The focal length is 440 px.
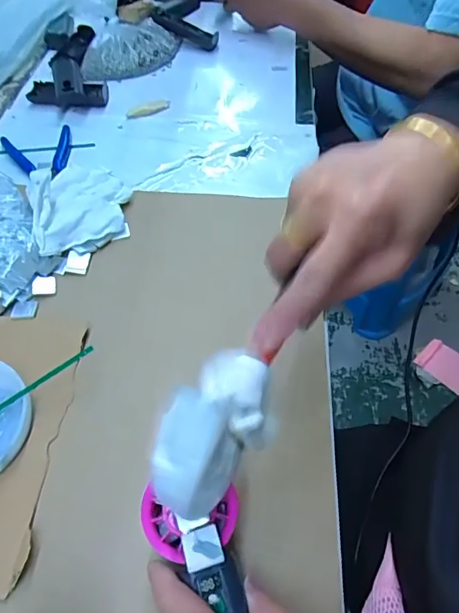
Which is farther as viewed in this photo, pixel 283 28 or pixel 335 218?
pixel 283 28

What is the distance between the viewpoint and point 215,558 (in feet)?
0.782

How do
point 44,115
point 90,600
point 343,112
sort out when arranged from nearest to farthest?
point 90,600, point 44,115, point 343,112

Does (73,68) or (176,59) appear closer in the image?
(73,68)

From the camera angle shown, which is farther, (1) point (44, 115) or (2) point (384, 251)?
(1) point (44, 115)

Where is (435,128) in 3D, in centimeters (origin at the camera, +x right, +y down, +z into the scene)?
(12.5, -10.8, 26.9)

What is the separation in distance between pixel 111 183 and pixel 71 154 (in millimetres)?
98

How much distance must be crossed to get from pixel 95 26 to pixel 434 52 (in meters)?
0.527

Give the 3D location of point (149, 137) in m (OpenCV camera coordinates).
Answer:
(-0.101, -0.213, 0.558)

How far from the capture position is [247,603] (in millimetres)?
253

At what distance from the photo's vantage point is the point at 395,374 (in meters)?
1.188

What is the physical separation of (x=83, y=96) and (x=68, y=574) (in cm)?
53.2

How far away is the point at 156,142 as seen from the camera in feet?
1.813

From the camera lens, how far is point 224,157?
54.4 centimetres

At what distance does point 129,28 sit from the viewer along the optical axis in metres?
0.678

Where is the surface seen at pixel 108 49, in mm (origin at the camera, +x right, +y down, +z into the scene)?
(-178, -379, 652)

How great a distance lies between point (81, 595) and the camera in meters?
0.282

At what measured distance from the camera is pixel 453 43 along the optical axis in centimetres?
58.0

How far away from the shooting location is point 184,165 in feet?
1.733

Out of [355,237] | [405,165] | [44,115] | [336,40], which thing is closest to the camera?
[355,237]

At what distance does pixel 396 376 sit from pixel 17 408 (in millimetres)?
1052

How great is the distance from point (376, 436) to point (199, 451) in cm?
35.4

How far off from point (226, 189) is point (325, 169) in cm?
26.0
